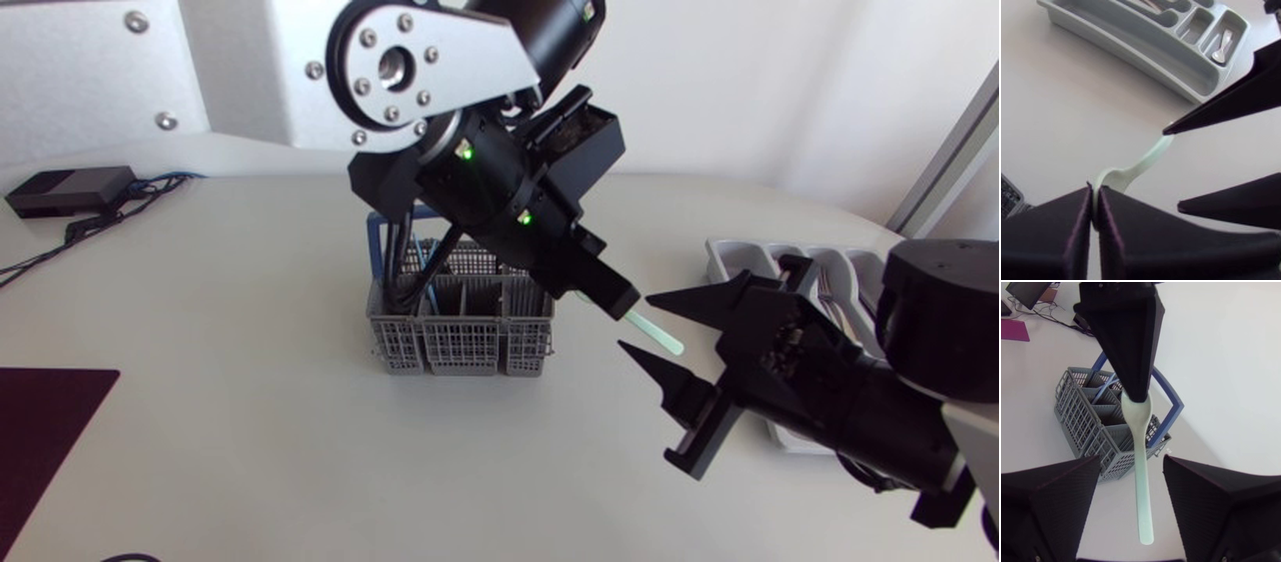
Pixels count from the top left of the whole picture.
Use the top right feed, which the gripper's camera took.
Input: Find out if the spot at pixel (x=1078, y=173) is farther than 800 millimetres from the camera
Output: No
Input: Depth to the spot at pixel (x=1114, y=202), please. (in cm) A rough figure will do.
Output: 8 centimetres
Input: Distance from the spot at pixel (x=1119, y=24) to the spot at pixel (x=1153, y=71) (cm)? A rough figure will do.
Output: 14 centimetres
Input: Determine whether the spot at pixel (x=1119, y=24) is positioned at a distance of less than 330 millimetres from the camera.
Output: No
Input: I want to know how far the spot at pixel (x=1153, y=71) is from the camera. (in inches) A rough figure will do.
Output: 16 inches
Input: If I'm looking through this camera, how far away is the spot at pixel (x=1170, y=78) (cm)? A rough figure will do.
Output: 39 centimetres
